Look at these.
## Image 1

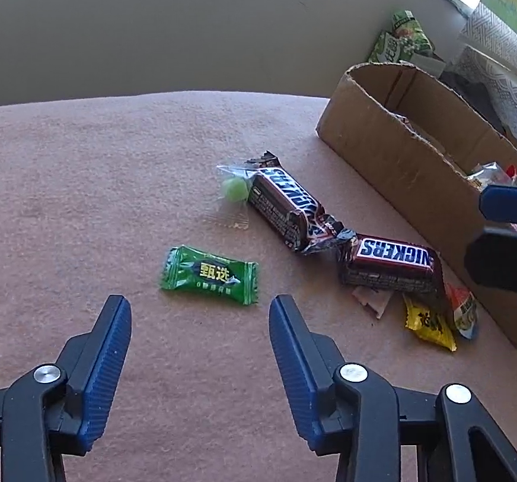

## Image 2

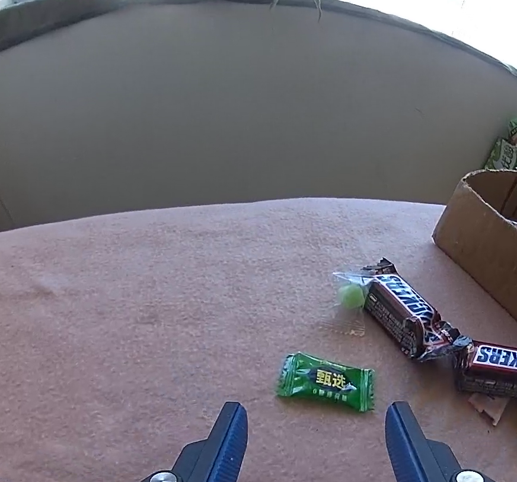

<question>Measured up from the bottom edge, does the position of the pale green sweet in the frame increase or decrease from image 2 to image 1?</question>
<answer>increase</answer>
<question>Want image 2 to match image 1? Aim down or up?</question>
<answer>down</answer>
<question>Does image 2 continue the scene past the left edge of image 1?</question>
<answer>yes</answer>
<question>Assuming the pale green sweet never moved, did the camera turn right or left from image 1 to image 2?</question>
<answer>left</answer>
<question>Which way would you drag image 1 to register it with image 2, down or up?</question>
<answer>down</answer>
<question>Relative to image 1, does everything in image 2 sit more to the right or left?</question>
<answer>right</answer>
